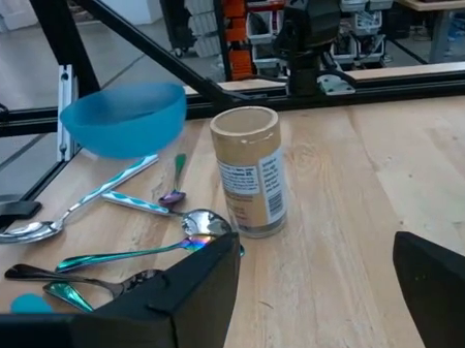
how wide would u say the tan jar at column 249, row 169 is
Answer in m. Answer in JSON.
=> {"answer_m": 0.054}
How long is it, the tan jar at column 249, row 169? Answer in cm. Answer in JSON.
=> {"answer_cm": 12.0}
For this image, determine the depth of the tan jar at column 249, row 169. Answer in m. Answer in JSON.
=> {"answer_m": 0.272}
